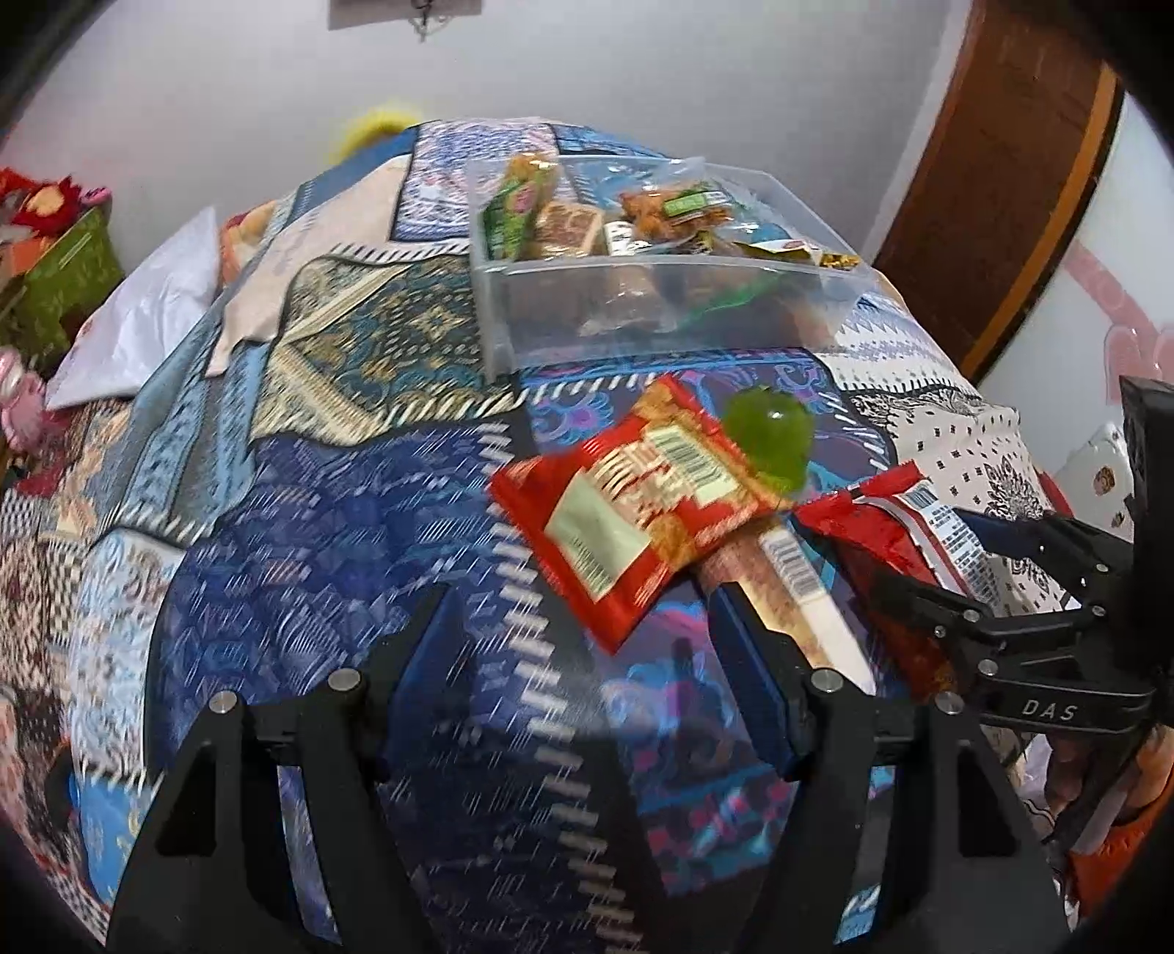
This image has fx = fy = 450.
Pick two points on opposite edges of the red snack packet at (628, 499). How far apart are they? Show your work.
True size: about 8.9 cm
Opposite edges: (543, 572), (719, 423)
Size in the image = sqrt((719 - 543)^2 + (572 - 423)^2) = 231 px
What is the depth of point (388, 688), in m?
0.070
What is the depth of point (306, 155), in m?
0.850
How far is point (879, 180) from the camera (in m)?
1.413
